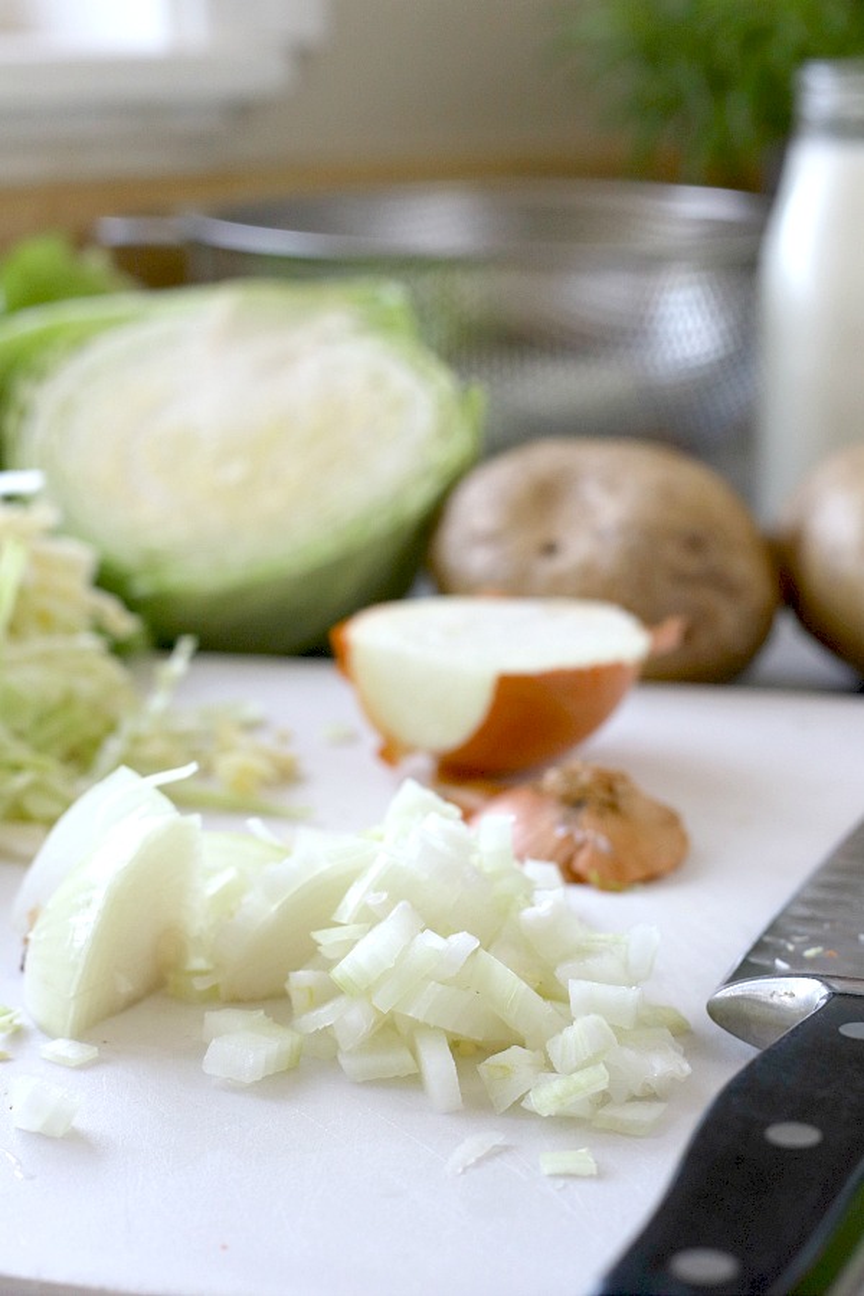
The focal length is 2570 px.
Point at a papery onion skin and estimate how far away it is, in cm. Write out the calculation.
Pixel: (591, 827)
Edges: (490, 798), (686, 850)
Size in the image = sqrt((686 - 490)^2 + (850 - 798)^2) = 203 px
True size ≈ 4.6 cm
Distance from the camera = focal length * true size / size in the image = 2570 * 4.6 / 203 = 58.2 cm
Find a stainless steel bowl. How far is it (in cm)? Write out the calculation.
Pixel: (530, 290)
Edges: (104, 221), (749, 336)
Size in the image = sqrt((749 - 104)^2 + (336 - 221)^2) = 655 px
True size ≈ 21.2 cm
Distance from the camera = focal length * true size / size in the image = 2570 * 21.2 / 655 = 83.2 cm
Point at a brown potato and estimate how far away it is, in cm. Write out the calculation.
Pixel: (618, 545)
Edges: (454, 493), (776, 594)
Size in the image = sqrt((776 - 454)^2 + (594 - 493)^2) = 337 px
True size ≈ 9.3 cm
Distance from the camera = focal length * true size / size in the image = 2570 * 9.3 / 337 = 70.9 cm
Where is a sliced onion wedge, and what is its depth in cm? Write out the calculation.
Pixel: (490, 677)
Edges: (349, 680), (640, 668)
Size in the image = sqrt((640 - 349)^2 + (680 - 668)^2) = 291 px
True size ≈ 7.1 cm
Distance from the camera = focal length * true size / size in the image = 2570 * 7.1 / 291 = 62.7 cm
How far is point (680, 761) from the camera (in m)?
0.649
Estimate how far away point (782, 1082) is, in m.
0.456
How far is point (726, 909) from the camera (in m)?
0.560
